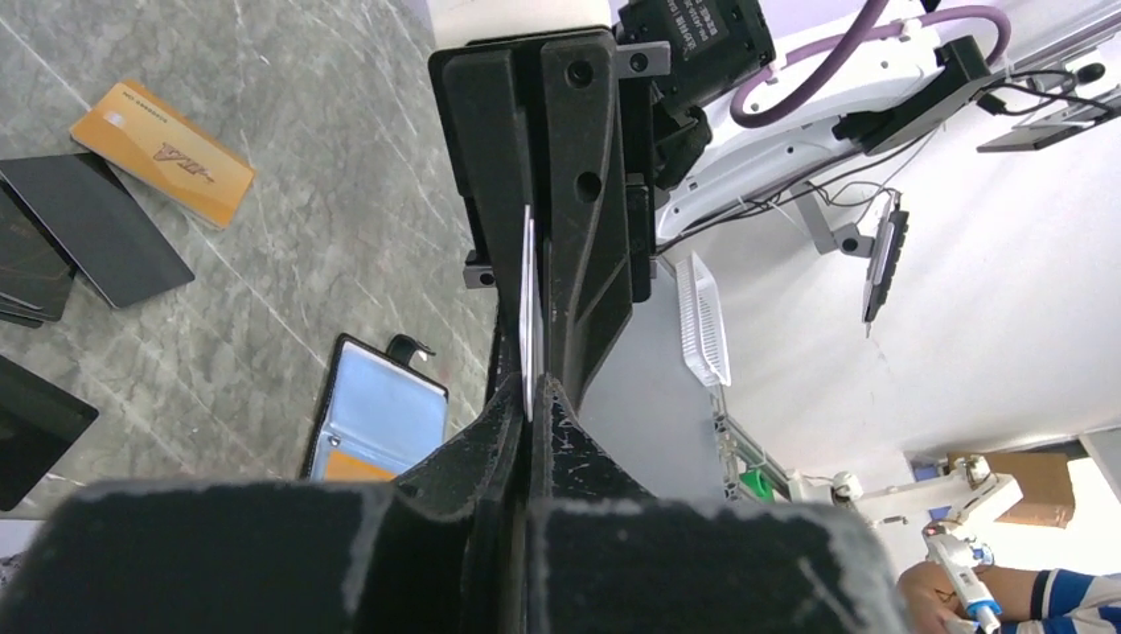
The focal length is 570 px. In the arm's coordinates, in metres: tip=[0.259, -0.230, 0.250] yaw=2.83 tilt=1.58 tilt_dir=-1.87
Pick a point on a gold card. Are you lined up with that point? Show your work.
Gold card: at (134, 131)
Where the gripper would land, going straight down: (162, 563)
Gap right in the picture: about -0.115 m
Gap up in the picture: about 0.214 m
Picture right, in the arm's axes = (cos(yaw), sin(yaw)) = (cos(2.83), sin(2.83)) = (-0.952, 0.307)
Picture up, in the arm's axes = (-sin(yaw), cos(yaw)) = (-0.307, -0.952)
Move = gap right * picture right + gap up * picture up = -0.115 * (-0.952, 0.307) + 0.214 * (-0.307, -0.952) = (0.044, -0.239) m
New position = tip + move = (0.259, -0.230) + (0.044, -0.239) = (0.303, -0.469) m
Distance to move = sqrt(0.044^2 + (-0.239)^2) = 0.243 m
Lined up (within 0.02 m)? 0.243 >= 0.02, so no
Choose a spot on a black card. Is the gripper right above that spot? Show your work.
Black card: at (79, 201)
Where the gripper would land, going straight down: (162, 563)
Gap right in the picture: about -0.114 m
Gap up in the picture: about 0.155 m
Picture right, in the arm's axes = (cos(yaw), sin(yaw)) = (cos(2.83), sin(2.83)) = (-0.952, 0.307)
Picture up, in the arm's axes = (-sin(yaw), cos(yaw)) = (-0.307, -0.952)
Move = gap right * picture right + gap up * picture up = -0.114 * (-0.952, 0.307) + 0.155 * (-0.307, -0.952) = (0.061, -0.183) m
New position = tip + move = (0.259, -0.230) + (0.061, -0.183) = (0.320, -0.413) m
Distance to move = sqrt(0.061^2 + (-0.183)^2) = 0.193 m
Lined up (within 0.02 m)? 0.193 >= 0.02, so no
